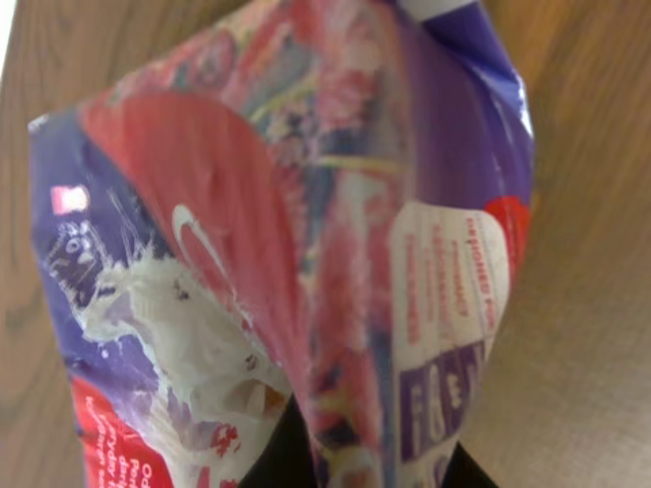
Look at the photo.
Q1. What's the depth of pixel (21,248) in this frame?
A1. roughly 12.1 in

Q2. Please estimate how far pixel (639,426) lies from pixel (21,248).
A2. roughly 14.2 in

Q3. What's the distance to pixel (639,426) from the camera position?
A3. roughly 5.7 in

